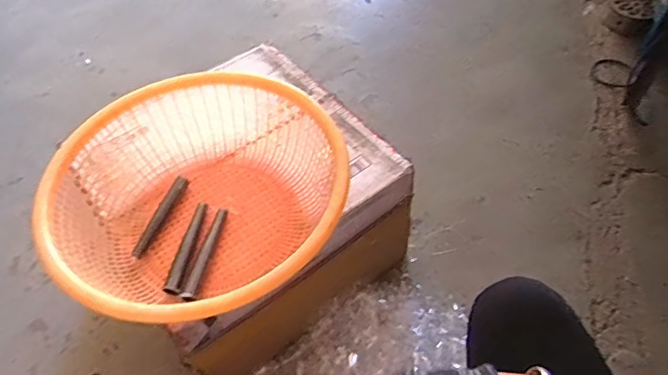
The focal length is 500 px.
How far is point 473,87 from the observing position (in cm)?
131.6

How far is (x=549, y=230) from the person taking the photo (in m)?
1.07

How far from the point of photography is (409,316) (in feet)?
2.93

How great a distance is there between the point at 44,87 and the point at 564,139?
1410 mm

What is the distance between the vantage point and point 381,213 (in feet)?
2.75

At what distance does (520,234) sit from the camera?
3.469 ft

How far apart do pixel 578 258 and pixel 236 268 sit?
715mm

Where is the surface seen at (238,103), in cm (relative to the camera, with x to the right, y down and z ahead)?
(-15.7, -13.7, 81.6)

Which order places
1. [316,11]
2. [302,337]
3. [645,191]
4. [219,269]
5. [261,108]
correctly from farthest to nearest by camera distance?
[316,11]
[645,191]
[302,337]
[261,108]
[219,269]

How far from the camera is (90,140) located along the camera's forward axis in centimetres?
74.4

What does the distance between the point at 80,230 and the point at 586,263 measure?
3.051 ft

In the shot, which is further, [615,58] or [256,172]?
[615,58]

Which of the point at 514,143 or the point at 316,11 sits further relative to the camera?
the point at 316,11

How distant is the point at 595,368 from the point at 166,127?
0.69 metres

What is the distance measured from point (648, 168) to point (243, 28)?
1210 mm

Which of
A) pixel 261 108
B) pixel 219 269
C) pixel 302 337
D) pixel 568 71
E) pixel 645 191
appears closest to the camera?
pixel 219 269

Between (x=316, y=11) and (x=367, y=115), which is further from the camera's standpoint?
(x=316, y=11)

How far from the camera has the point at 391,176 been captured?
2.634ft

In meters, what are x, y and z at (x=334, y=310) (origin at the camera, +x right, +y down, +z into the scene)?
(0.001, 0.217, 0.880)

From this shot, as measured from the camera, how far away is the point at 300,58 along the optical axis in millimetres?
1536

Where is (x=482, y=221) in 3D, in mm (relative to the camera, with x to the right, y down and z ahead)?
(319, 74, 1074)

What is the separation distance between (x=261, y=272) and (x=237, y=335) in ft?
0.63

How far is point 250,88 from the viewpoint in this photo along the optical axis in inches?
31.54
